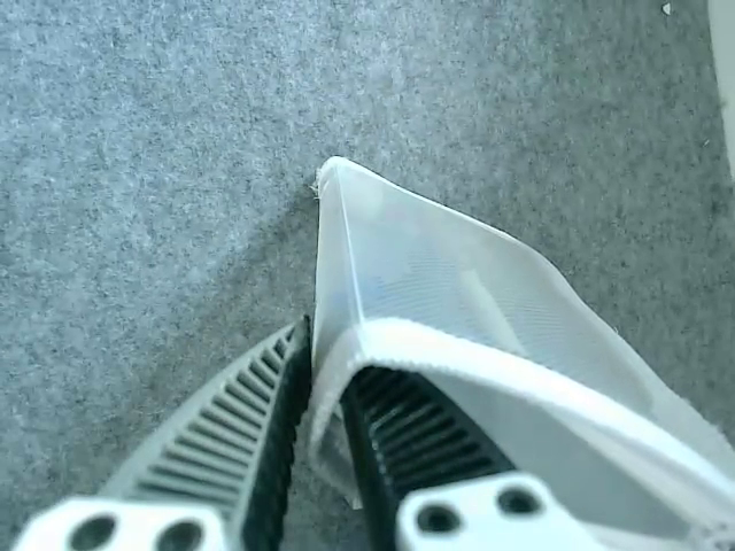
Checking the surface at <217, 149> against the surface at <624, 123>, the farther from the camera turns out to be the surface at <624, 123>.
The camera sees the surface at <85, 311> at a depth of 23.4 cm.
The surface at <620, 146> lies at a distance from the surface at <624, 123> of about 1.5 cm.
